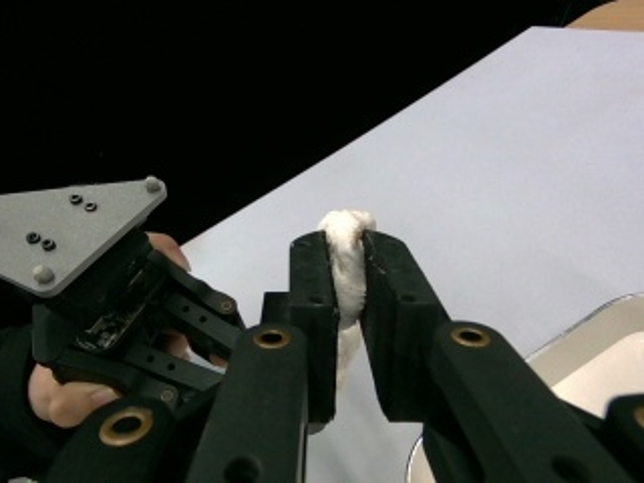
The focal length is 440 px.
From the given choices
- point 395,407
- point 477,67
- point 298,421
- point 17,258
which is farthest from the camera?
point 477,67

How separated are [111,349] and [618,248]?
26.0 cm

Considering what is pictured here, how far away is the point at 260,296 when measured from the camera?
35.1 centimetres

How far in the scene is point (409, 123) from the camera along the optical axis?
46.2cm

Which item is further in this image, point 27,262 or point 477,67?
point 477,67

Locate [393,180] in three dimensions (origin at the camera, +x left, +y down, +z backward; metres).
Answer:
(-0.064, -0.055, -0.395)

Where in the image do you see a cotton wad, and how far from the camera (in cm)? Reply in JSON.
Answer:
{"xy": [347, 264], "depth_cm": 10.1}

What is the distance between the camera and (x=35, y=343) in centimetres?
18.8

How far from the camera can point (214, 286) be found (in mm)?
394

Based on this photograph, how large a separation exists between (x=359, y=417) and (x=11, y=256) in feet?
0.590

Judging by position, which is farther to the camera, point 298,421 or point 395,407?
point 395,407

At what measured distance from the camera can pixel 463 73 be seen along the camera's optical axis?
0.495 m

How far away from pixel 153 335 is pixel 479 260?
0.198m

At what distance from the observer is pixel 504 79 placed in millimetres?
445

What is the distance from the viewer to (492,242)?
287 mm

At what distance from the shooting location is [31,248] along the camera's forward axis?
158 mm

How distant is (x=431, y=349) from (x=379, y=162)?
1.213 feet

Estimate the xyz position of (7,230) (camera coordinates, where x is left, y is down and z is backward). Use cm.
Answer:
(11.7, -0.4, -15.7)
